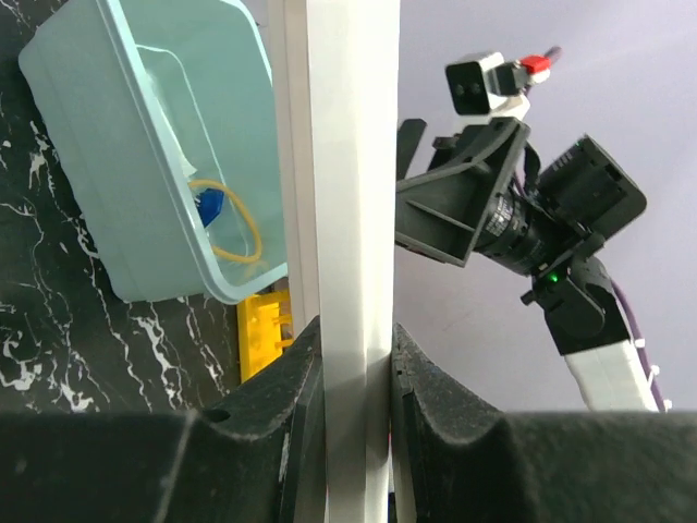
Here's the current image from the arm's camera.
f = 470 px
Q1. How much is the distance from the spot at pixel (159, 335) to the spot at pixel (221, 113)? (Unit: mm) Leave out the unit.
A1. 263

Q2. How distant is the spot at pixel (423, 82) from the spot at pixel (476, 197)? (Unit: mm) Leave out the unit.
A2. 525

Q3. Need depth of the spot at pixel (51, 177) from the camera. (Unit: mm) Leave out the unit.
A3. 431

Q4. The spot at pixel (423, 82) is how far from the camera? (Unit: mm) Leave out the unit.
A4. 760

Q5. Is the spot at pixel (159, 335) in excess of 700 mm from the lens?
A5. Nope.

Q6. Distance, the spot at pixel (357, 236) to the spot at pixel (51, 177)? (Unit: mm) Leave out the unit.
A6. 439

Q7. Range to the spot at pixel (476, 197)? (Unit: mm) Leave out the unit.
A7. 299

